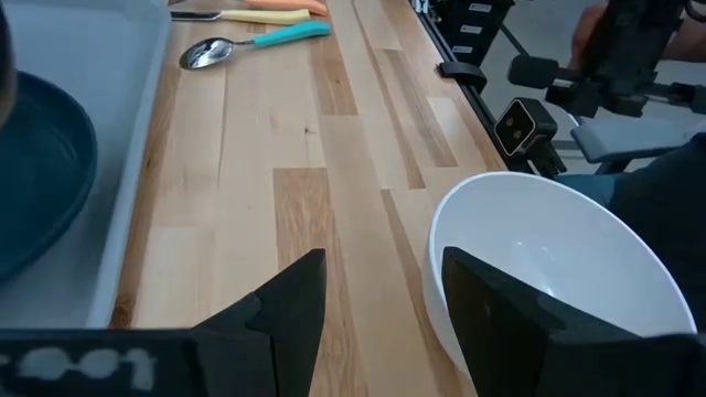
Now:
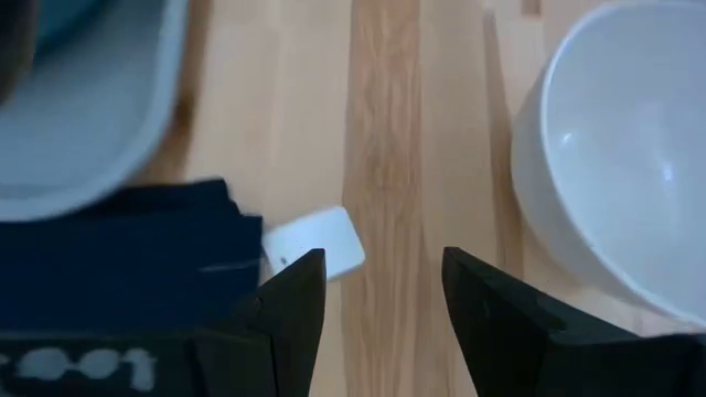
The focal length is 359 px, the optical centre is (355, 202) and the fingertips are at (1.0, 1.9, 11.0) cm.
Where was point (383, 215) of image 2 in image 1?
[327, 382]
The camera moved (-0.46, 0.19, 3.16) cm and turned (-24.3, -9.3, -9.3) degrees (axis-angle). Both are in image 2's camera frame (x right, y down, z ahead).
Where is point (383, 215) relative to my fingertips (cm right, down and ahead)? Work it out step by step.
In image 1: (327, 382)
Lens distortion: small, but the point shifts too little to triangulate reliably
Depth by eye ~ 20.4 cm
Right of the camera = (x - centre x) * depth / focal length = (383 - 355) * 20.4 / 359 = 1.6 cm
Down from the camera = (y - centre y) * depth / focal length = (215 - 202) * 20.4 / 359 = 0.7 cm
From the fingertips = (right, down, depth) - fingertips = (1.6, 0.7, 20.4) - (1.0, 1.9, 11.0) = (0.6, -1.2, 9.4) cm
Between the fingers? no
